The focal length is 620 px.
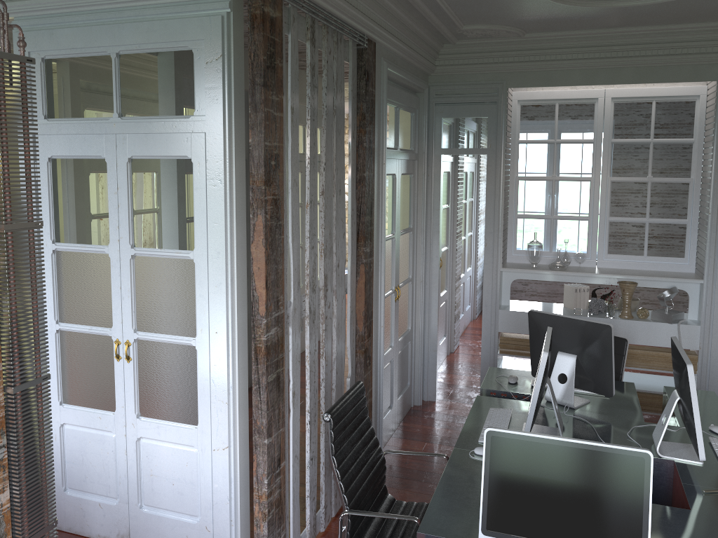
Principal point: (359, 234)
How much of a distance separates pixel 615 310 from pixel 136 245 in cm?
387

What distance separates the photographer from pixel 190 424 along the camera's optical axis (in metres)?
3.11

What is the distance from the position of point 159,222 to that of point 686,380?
2491 millimetres

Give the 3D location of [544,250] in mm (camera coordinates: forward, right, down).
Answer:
(5321, 1590, 138)

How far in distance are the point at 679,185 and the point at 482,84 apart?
1.76 meters

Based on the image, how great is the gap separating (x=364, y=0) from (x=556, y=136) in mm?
2542

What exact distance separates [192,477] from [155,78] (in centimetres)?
198

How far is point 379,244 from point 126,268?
5.24 feet

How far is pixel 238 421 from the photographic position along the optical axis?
3020 millimetres

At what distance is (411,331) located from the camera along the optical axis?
514 centimetres

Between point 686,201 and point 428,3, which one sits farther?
point 686,201

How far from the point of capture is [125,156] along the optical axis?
3057mm

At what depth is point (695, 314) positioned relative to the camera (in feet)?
15.8

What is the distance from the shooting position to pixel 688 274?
16.0 ft

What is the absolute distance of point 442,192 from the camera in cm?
620

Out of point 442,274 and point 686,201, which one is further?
point 442,274

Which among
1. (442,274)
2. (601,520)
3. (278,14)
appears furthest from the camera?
(442,274)

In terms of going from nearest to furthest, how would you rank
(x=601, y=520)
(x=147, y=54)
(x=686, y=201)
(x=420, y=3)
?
(x=601, y=520) < (x=147, y=54) < (x=420, y=3) < (x=686, y=201)

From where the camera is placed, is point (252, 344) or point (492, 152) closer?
point (252, 344)

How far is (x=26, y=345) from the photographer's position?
5.00 feet

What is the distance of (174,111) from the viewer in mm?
2956

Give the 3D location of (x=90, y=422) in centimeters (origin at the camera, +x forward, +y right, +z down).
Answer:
(330, -143, 100)

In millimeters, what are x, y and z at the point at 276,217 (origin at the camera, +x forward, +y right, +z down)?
(2630, -349, -71)
